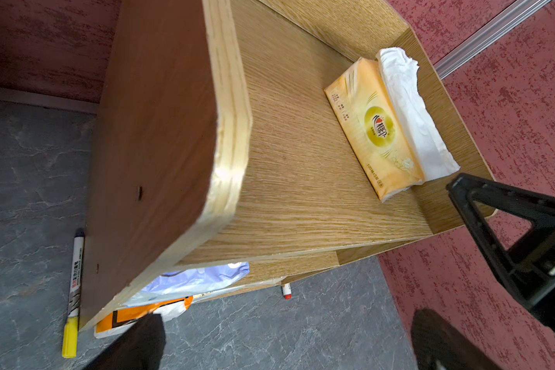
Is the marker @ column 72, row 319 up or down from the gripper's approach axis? down
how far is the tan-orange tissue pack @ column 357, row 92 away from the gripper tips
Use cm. roughly 21.9 cm
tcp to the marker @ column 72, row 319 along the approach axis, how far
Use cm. roughly 14.7 cm
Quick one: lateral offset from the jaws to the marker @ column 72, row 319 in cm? left: 26.2 cm
